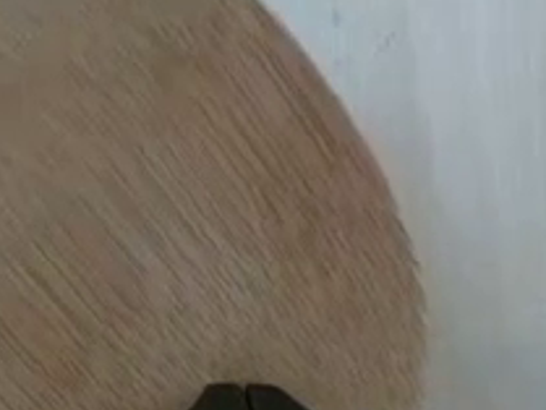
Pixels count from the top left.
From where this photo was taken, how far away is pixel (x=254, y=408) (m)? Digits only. 0.094
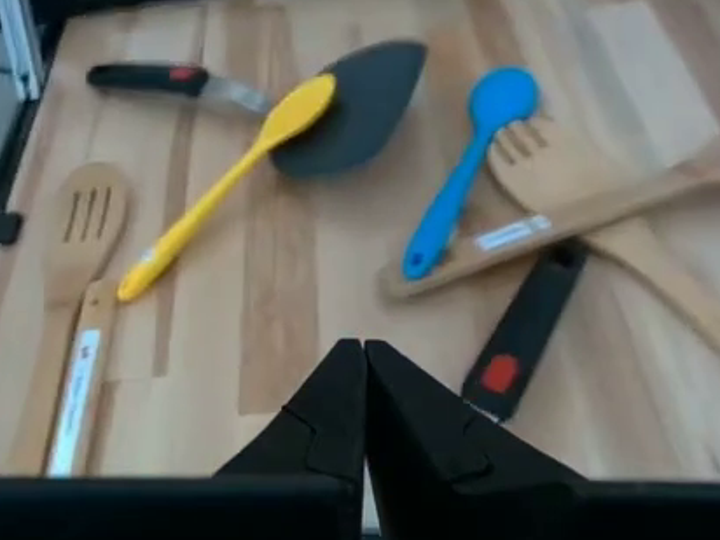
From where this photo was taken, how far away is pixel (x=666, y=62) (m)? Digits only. 0.417
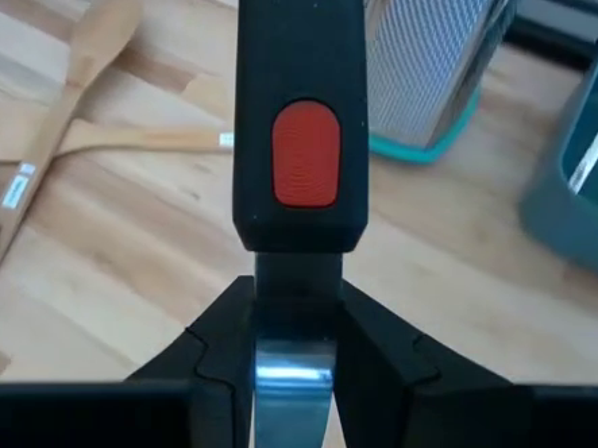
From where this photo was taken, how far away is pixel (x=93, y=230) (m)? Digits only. 0.347
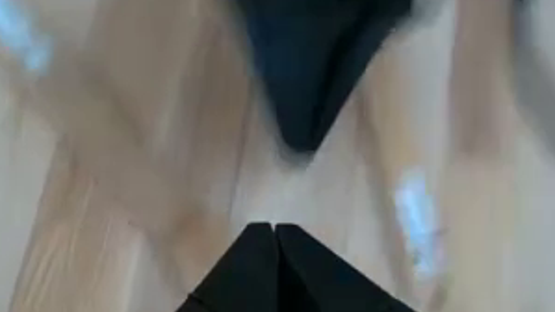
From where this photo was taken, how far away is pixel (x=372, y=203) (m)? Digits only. 0.283
